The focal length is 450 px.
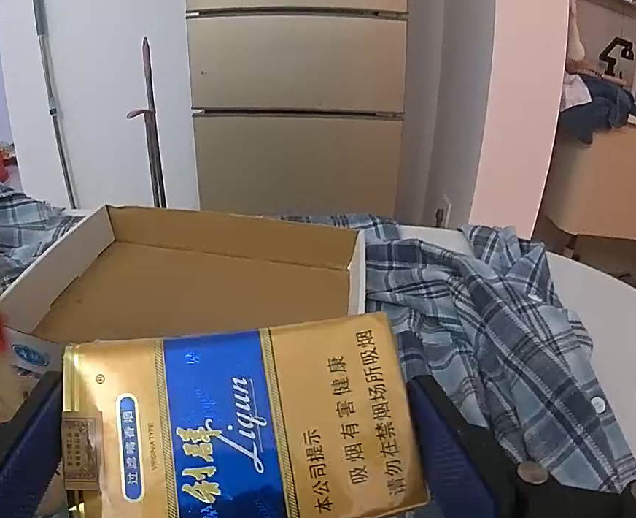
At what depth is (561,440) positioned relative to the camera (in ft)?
0.694

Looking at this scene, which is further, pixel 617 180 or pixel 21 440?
pixel 617 180

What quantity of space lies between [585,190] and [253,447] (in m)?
1.433

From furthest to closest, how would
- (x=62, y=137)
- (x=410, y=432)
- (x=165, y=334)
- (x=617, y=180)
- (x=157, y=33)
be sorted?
(x=62, y=137), (x=157, y=33), (x=617, y=180), (x=165, y=334), (x=410, y=432)

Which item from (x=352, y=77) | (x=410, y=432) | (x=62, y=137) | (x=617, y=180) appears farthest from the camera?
(x=62, y=137)

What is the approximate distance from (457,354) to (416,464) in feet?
0.688

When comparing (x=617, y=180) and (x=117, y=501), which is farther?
(x=617, y=180)

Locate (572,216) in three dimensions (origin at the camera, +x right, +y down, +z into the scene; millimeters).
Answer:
(828, -130, 1275)

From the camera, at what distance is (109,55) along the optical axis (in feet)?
4.544

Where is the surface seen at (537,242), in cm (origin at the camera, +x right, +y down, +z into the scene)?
(22.5, -1.5, 41.6)

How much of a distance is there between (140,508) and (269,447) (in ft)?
0.109

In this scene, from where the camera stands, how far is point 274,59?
38.25 inches

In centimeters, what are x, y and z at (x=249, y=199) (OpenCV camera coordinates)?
(-17.6, -15.4, 115.1)

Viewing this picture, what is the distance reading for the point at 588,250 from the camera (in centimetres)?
179.2

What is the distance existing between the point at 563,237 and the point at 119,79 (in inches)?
74.65

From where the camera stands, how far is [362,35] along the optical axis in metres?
0.947

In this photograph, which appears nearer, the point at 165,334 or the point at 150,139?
the point at 165,334

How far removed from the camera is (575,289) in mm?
400

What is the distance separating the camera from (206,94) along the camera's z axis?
3.314 feet

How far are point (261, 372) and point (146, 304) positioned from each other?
25.2 cm

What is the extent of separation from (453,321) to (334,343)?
0.775 feet

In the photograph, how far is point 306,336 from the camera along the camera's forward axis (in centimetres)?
11.1

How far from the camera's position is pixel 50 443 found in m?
0.083
